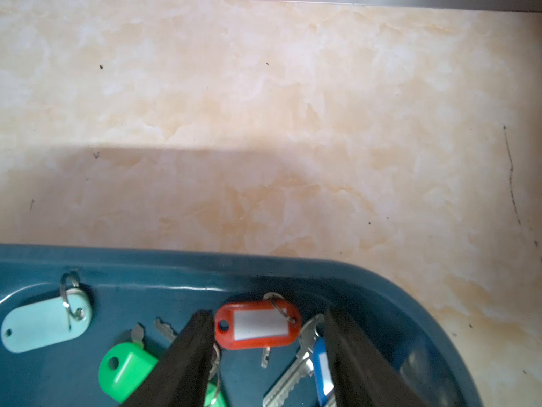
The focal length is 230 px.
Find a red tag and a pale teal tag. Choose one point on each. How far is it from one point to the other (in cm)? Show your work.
Red tag: at (257, 325), depth ≈ 12.5 cm
Pale teal tag: at (45, 324), depth ≈ 12.9 cm
Offset in the image plane ≈ 11.7 cm
Depth offset = 12.9 - 12.5 = 0.4 cm
Distance = sqrt(offset in the image plane^2 + depth offset^2) = sqrt(11.7^2 + 0.4^2) = 11.7 cm
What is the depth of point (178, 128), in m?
0.165
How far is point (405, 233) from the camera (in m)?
0.149
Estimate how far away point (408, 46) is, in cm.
18.2
